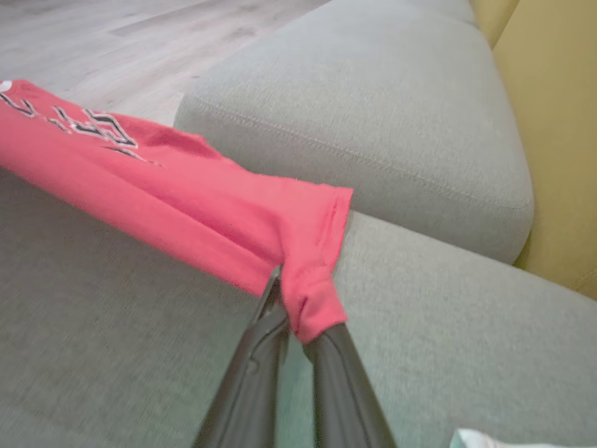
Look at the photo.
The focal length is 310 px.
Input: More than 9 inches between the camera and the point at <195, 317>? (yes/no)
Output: no
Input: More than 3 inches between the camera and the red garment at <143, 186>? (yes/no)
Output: yes
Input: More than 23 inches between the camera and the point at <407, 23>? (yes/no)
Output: yes
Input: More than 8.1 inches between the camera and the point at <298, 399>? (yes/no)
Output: no
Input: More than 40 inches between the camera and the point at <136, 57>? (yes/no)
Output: yes
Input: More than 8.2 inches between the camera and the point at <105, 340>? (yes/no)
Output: no
